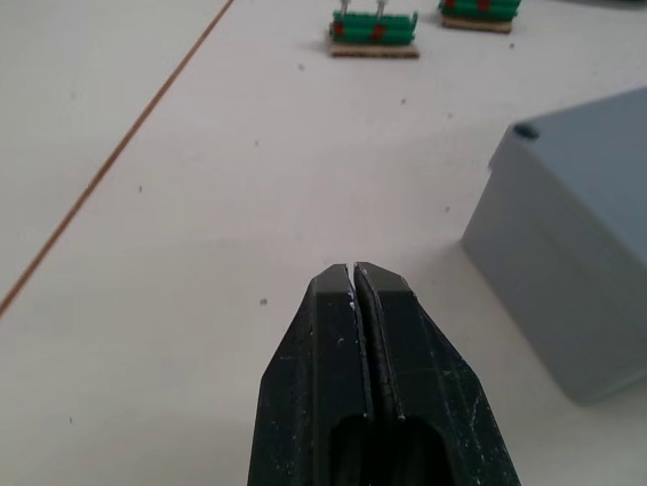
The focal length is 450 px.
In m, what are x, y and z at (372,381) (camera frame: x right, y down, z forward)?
(0.007, 0.020, 0.066)

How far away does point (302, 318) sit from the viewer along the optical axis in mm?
77

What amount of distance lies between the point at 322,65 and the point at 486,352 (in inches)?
6.63

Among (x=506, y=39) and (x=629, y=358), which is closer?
(x=629, y=358)

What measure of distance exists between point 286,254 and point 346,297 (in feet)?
0.283

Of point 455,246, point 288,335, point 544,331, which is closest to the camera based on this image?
point 288,335

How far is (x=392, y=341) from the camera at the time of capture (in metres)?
0.068

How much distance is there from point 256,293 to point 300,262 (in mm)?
20

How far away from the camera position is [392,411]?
6.0cm

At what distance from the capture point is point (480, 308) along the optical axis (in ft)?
0.521

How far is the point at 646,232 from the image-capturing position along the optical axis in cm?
11.1

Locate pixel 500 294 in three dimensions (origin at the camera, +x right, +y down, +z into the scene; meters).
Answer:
(0.062, 0.018, 0.160)

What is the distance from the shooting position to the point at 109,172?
0.183 meters

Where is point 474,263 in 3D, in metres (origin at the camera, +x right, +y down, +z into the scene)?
(0.056, 0.008, 0.169)

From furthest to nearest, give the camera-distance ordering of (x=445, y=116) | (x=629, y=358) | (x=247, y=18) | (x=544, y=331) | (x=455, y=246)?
(x=247, y=18)
(x=445, y=116)
(x=455, y=246)
(x=544, y=331)
(x=629, y=358)

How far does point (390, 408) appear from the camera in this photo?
0.061 metres

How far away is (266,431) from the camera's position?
6.0cm

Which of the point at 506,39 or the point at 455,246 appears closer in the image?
the point at 455,246

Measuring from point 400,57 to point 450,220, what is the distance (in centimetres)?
12.0

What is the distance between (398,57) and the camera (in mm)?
253

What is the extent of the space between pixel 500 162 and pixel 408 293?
0.083 m

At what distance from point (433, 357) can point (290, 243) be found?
106 mm

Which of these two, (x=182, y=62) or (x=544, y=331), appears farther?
(x=182, y=62)
